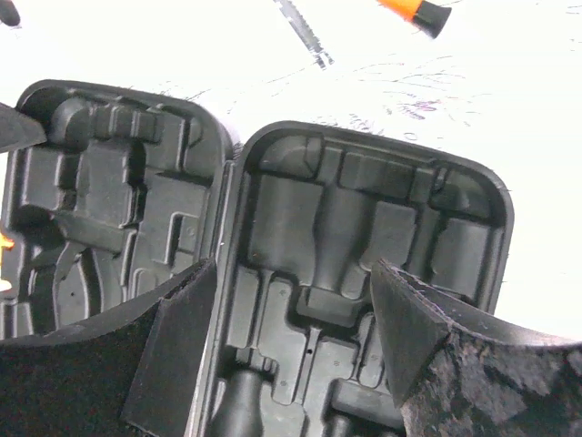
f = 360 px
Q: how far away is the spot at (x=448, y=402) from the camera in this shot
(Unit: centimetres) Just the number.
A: 7.4
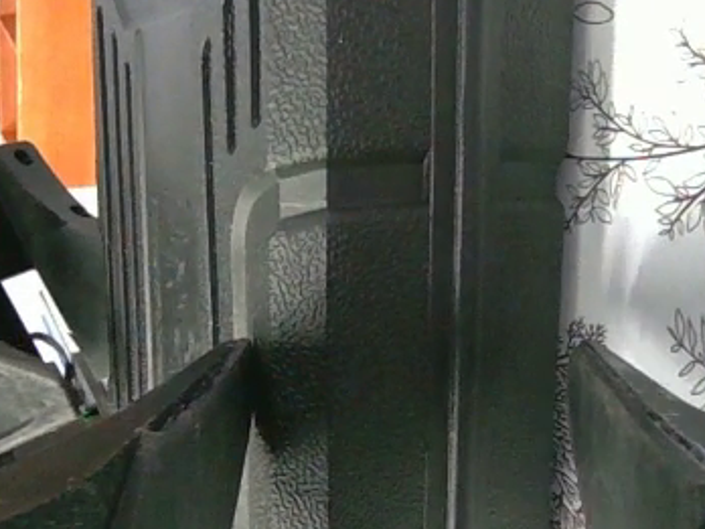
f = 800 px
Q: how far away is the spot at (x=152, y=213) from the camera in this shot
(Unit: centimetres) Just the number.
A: 20.8
